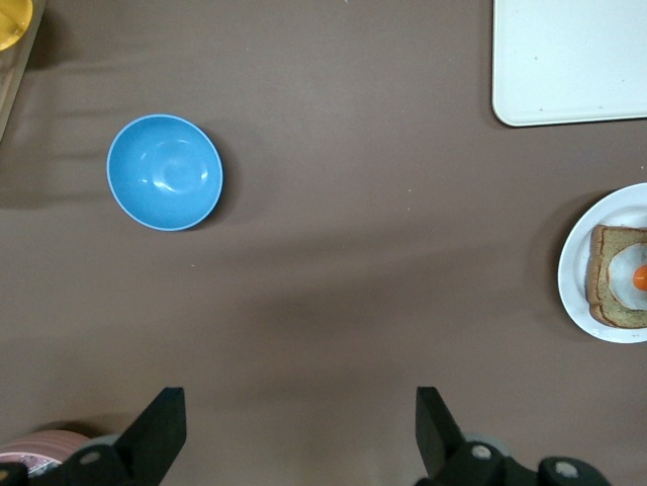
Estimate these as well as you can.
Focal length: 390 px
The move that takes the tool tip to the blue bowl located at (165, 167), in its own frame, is 196 millimetres to the left, 134 millimetres up and 345 millimetres forward.
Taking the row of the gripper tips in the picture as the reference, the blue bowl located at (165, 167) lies above it.
